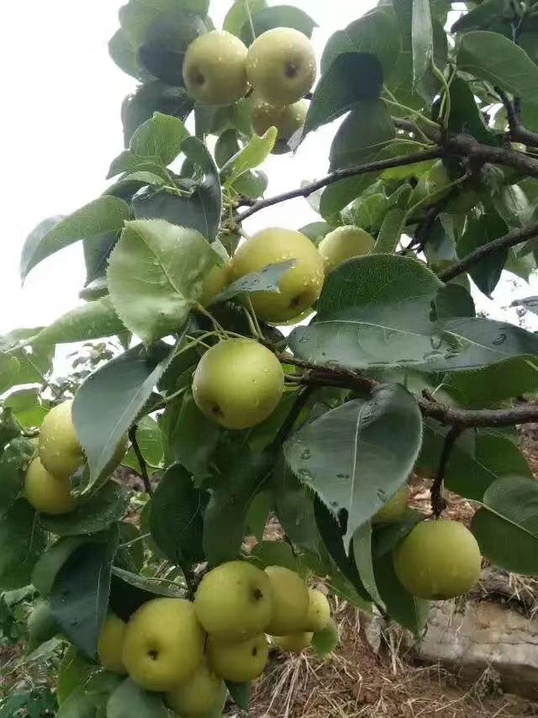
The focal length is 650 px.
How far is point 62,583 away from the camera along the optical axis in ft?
2.04

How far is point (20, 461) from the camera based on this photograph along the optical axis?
24.6 inches

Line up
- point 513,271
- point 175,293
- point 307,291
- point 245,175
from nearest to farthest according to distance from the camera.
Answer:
point 175,293
point 307,291
point 245,175
point 513,271

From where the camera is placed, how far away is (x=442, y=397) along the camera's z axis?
614mm

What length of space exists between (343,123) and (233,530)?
0.41 metres

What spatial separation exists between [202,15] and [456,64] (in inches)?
10.5

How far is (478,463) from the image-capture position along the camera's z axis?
2.05ft

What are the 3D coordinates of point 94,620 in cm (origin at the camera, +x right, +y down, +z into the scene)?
(-16, 23, 58)

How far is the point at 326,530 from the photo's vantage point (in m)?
0.52

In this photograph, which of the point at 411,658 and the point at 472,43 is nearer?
the point at 472,43

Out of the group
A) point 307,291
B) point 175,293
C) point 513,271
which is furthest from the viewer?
point 513,271

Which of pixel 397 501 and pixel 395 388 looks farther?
pixel 397 501

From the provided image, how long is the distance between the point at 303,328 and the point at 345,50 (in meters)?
0.27

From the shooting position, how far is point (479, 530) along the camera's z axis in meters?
0.64

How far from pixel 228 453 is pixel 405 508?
170mm

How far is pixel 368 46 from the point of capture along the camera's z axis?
0.60 m

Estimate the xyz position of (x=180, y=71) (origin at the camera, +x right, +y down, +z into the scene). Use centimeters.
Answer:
(-10, -31, 71)

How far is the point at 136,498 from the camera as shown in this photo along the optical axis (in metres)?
1.16

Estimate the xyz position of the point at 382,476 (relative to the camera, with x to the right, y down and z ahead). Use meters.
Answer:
(0.07, 0.07, 0.40)

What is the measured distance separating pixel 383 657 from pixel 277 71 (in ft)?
5.04

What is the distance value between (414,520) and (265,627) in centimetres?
17

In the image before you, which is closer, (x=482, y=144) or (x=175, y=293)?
(x=175, y=293)

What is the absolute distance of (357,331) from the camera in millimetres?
480
